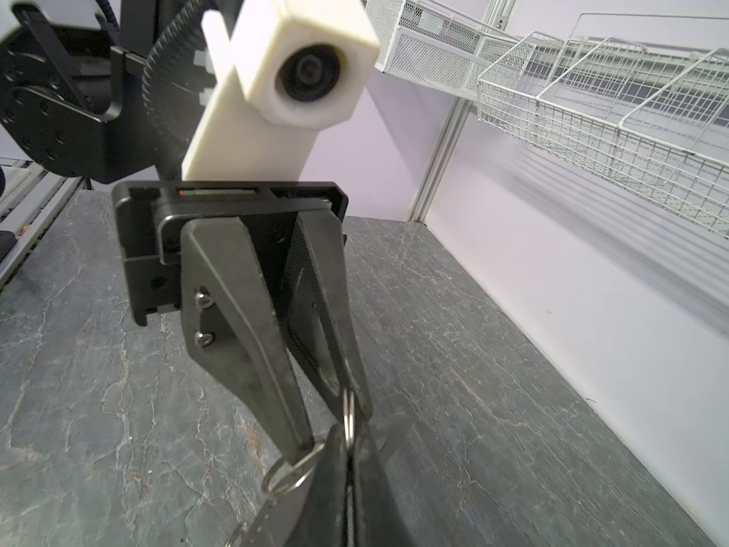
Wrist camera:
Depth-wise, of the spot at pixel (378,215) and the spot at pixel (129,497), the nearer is the spot at pixel (129,497).
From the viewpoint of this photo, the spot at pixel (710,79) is 14.5 inches away.
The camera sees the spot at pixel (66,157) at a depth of 6.4 inches.
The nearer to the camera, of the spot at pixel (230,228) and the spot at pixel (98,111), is the spot at pixel (230,228).
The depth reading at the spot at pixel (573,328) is 20.4 inches.
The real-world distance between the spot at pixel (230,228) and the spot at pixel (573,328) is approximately 22.2 inches.
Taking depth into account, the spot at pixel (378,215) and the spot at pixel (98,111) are 26.5 inches apart.
